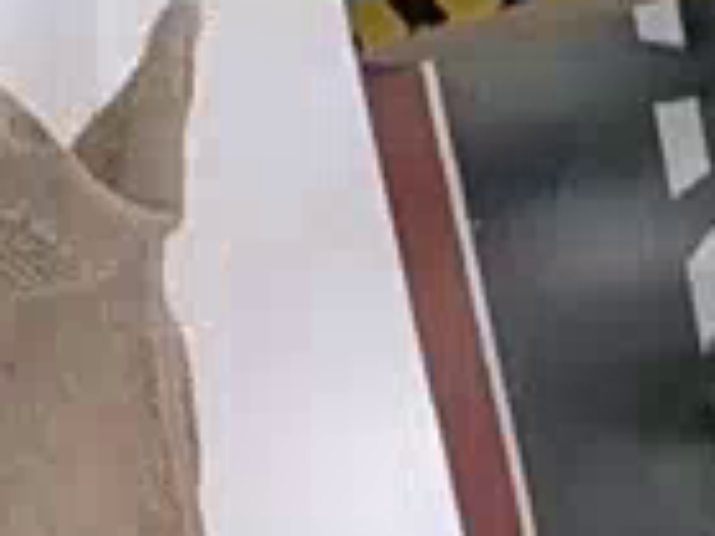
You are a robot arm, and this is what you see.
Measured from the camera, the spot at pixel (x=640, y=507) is 4.516 meters away.
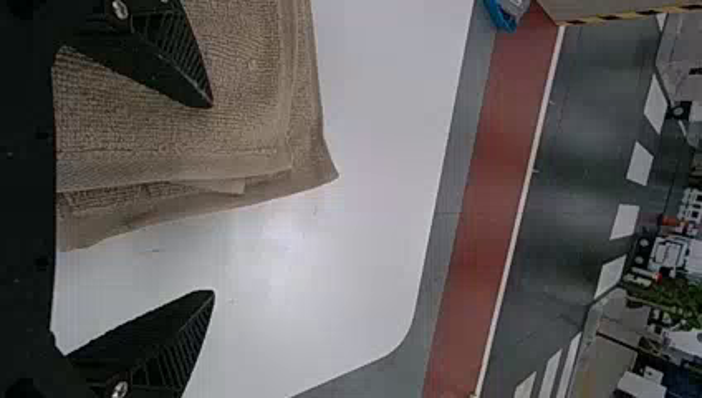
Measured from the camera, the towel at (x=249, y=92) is 0.205 meters away.
